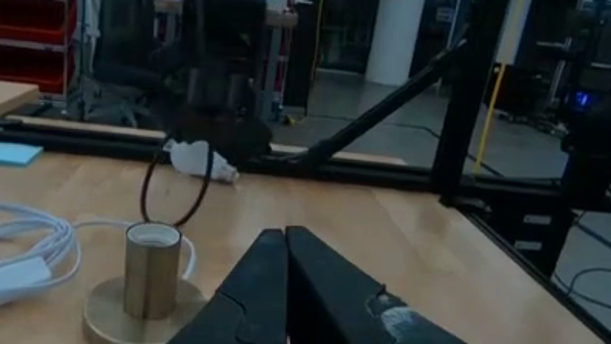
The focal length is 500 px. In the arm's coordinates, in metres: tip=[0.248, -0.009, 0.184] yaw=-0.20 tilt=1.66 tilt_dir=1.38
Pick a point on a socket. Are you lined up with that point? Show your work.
Socket: pixel (146, 289)
Where the gripper would land if lowered vertically: below the picture
Gap right in the picture ≈ -0.060 m
Gap up in the picture ≈ 0.242 m
Picture right, in the arm's axes = (cos(yaw), sin(yaw)) = (cos(-0.20), sin(-0.20)) = (0.980, -0.199)
Picture up, in the arm's axes = (-sin(yaw), cos(yaw)) = (0.199, 0.980)
Move = gap right · picture right + gap up · picture up = -0.060 · (0.980, -0.199) + 0.242 · (0.199, 0.980) = (-0.011, 0.249) m
New position = tip + move = (0.248, -0.009) + (-0.011, 0.249) = (0.237, 0.240) m
Distance to move = √((-0.011)² + 0.249²) = 0.249 m
Lined up (within 0.02 m)? 0.249 ≥ 0.02, so no
